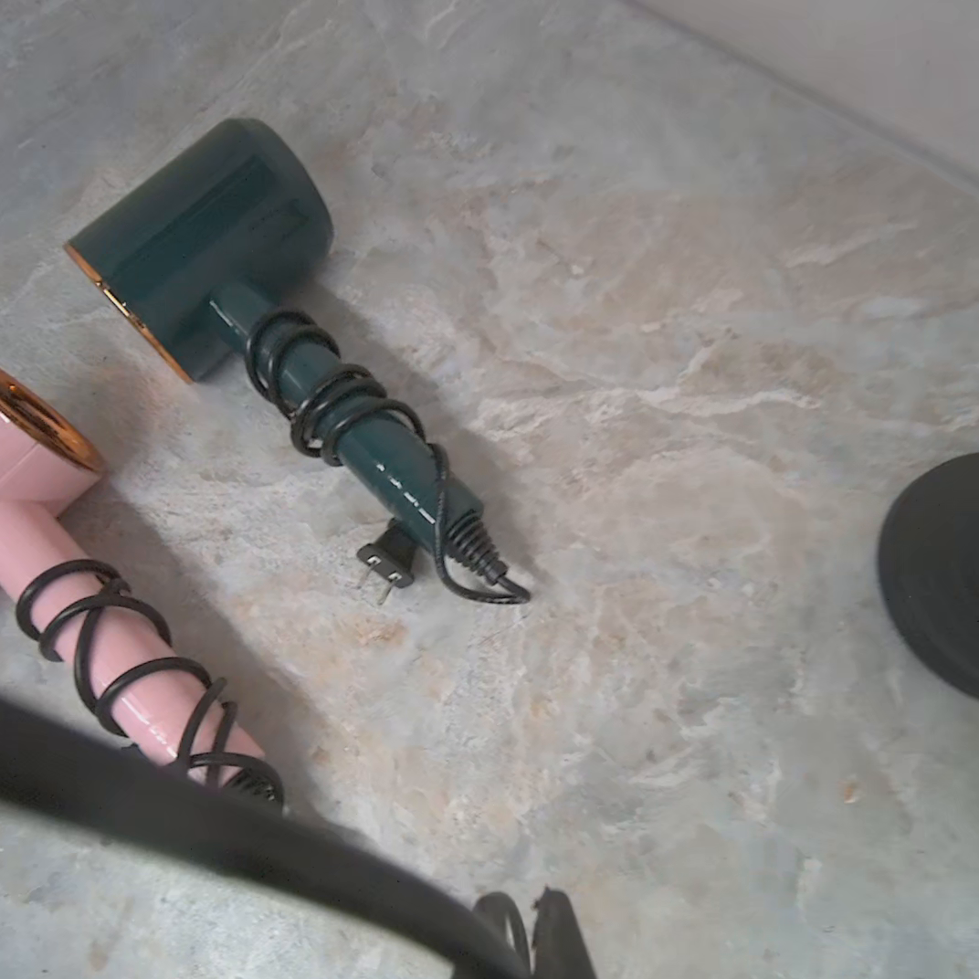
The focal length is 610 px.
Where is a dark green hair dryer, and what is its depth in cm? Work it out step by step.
Position in the image: (200, 251)
Edges: (155, 174), (529, 598)
Apparent size = √((529 − 155)² + (598 − 174)²) = 565 px
True size ≈ 26.7 cm
Depth = focal length × true size ÷ apparent size = 610 × 26.7 ÷ 565 = 28.8 cm
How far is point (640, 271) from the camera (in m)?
0.354
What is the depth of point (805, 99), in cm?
38.1
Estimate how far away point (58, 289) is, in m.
0.376
